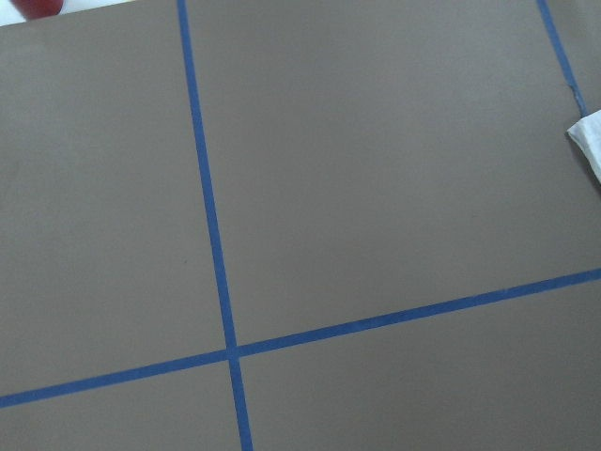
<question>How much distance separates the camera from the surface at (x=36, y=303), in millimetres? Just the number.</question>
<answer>420</answer>
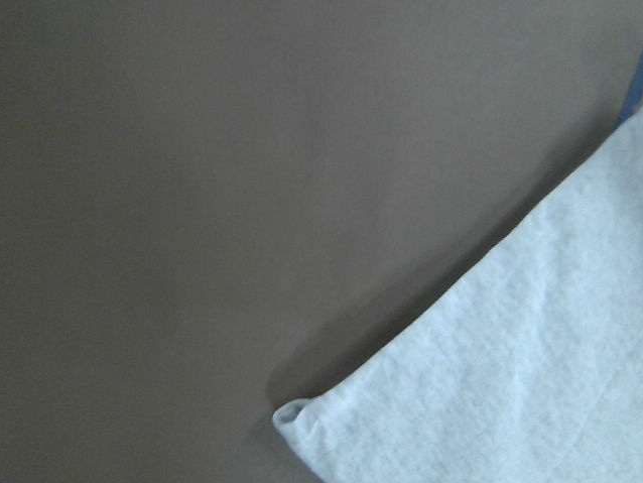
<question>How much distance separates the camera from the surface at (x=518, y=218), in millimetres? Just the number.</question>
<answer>229</answer>
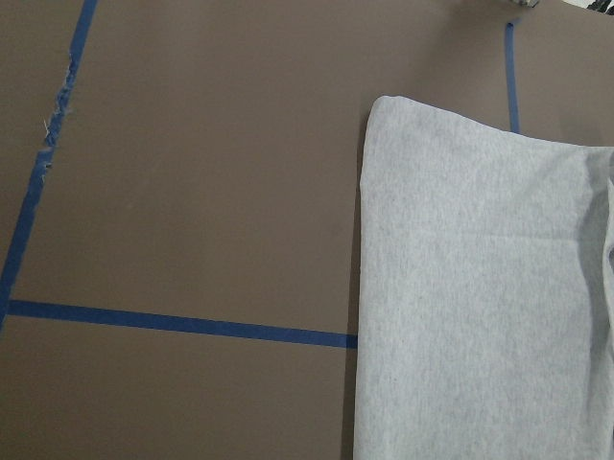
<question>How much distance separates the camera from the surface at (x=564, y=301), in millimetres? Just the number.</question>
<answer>385</answer>
